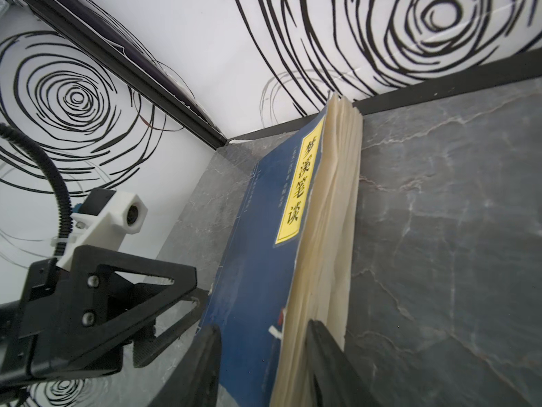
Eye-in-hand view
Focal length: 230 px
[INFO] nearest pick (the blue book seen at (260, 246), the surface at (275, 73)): the blue book seen at (260, 246)
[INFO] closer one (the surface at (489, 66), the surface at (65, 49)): the surface at (489, 66)
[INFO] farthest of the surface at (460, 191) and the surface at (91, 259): the surface at (91, 259)
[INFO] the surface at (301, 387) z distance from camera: 3.5 inches
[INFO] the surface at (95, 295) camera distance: 5.6 inches
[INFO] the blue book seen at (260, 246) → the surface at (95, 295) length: 4.3 inches
